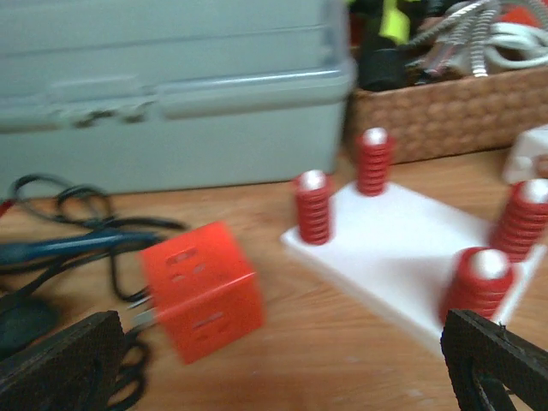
<question>What's the distance from my viewpoint to pixel <121, 121>, in centimeters? A rough figure will do.</question>
<answer>Maybe 29 cm.</answer>
<question>Estimate the true distance between the large spring at pixel <479, 276> and pixel <442, 240>. I need it in centimeters. A rough figure will do.</question>
<answer>Best guess: 9 cm.</answer>
<question>which is nearer, the large spring at pixel <479, 276> or pixel <98, 84></question>
<answer>The large spring at pixel <479, 276> is nearer.</answer>
<question>Checking: how far is pixel <98, 84> from pixel <445, 135>, in centimeters? A rough figure will do.</question>
<answer>Just about 33 cm.</answer>
